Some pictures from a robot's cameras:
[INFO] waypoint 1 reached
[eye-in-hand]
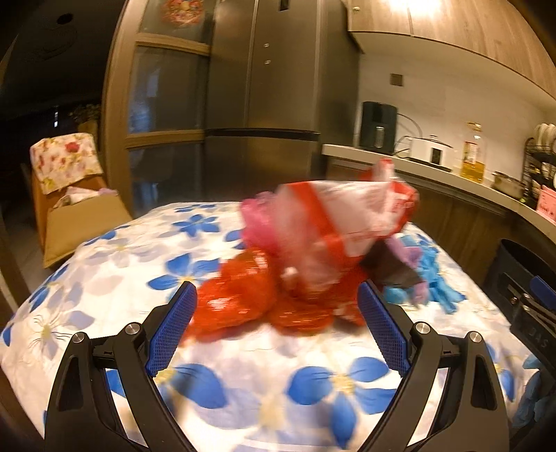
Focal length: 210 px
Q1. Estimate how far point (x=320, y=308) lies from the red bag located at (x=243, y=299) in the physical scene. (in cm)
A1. Straight line: 7.3cm.

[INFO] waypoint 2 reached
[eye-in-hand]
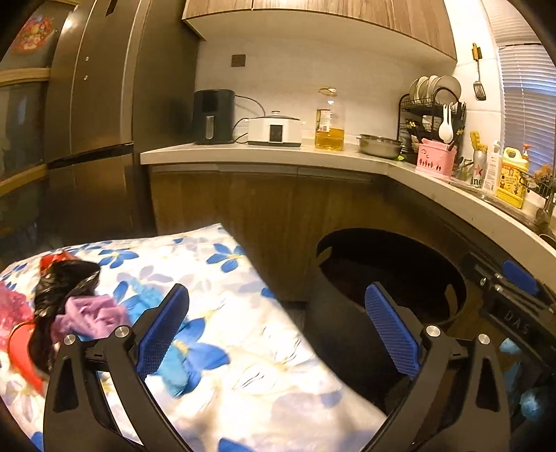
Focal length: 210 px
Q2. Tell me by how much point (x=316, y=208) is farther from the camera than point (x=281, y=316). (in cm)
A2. Roughly 54.5cm farther from the camera.

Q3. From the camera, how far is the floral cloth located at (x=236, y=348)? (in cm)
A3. About 20.8cm.

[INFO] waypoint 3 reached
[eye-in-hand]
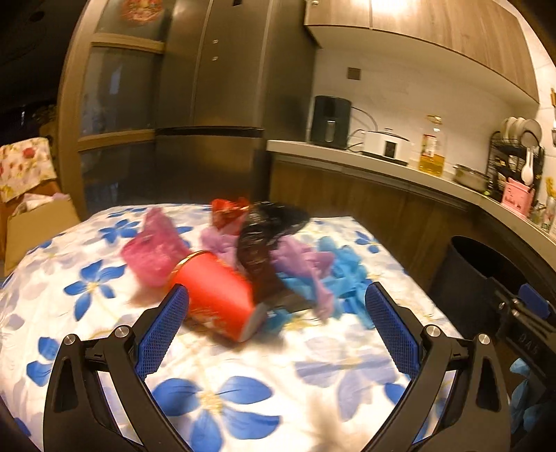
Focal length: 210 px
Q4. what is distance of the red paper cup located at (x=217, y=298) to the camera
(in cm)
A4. I'd estimate 17.0cm.

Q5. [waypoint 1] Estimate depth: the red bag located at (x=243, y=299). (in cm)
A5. I'd say 17.6cm.

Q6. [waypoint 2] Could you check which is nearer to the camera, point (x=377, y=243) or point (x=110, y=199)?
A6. Point (x=377, y=243) is nearer the lens.

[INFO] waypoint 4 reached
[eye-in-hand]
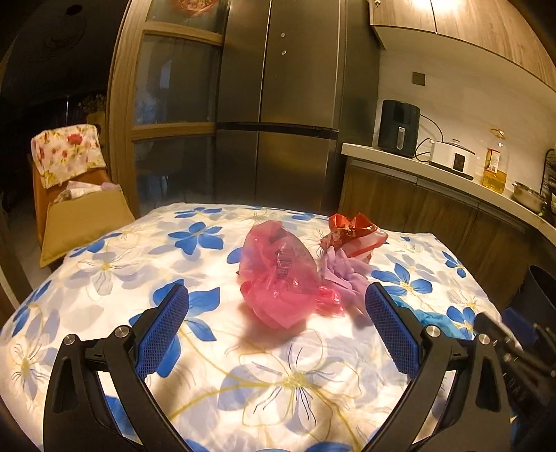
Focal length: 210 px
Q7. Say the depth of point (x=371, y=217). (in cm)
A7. It's 87.5cm away.

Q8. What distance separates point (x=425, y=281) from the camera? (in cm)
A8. I'd estimate 26.9cm.

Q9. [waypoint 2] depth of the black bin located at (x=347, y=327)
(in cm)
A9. About 19.0cm.

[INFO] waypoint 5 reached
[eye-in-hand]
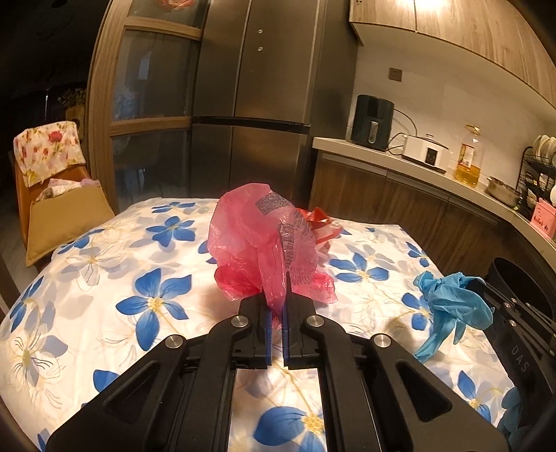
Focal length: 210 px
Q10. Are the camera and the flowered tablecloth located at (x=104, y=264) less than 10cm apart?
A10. no

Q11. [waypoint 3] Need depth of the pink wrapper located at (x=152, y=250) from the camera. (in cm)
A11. About 19.7cm from the camera.

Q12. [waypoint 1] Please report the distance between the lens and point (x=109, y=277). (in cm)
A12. Maybe 20.1cm.

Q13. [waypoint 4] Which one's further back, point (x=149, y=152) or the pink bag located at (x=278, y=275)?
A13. Point (x=149, y=152) is the more distant one.

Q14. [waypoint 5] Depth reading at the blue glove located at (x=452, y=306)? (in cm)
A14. The camera is 12.6cm from the blue glove located at (x=452, y=306).

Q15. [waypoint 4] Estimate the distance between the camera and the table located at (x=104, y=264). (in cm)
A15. Around 21.4cm.

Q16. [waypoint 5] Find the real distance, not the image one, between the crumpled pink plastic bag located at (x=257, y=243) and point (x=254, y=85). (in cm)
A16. Estimated: 92.7cm.

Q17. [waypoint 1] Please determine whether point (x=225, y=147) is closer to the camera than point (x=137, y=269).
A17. no

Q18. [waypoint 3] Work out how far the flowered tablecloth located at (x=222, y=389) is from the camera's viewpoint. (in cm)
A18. 13.8cm or so.

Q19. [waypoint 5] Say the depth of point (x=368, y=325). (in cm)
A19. About 22.2cm from the camera.

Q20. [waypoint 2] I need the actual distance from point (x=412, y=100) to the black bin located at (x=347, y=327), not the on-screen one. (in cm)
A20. approx 130.8cm

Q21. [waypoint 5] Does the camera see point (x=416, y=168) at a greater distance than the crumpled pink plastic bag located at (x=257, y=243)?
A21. yes

